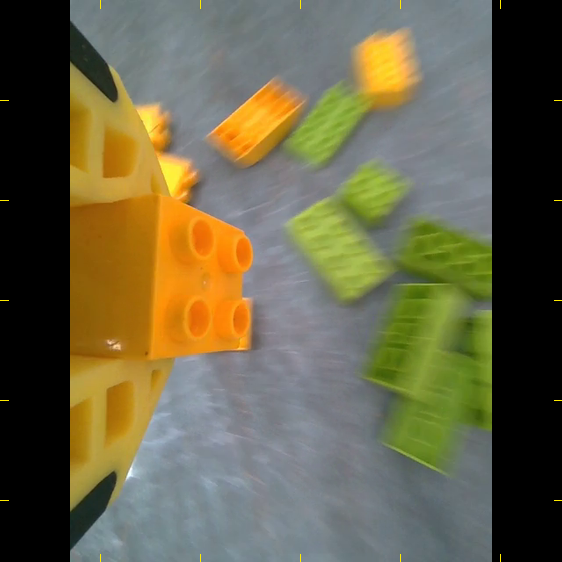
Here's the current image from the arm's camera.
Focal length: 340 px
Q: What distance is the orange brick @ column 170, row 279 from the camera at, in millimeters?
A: ~65 millimetres
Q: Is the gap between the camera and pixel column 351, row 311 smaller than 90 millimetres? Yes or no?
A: no
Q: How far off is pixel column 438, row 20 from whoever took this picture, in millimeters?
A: ~289 millimetres
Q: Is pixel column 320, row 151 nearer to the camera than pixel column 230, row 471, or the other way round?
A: pixel column 230, row 471
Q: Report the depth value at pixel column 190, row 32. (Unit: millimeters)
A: ~292 millimetres
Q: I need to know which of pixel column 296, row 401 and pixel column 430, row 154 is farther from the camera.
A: pixel column 430, row 154
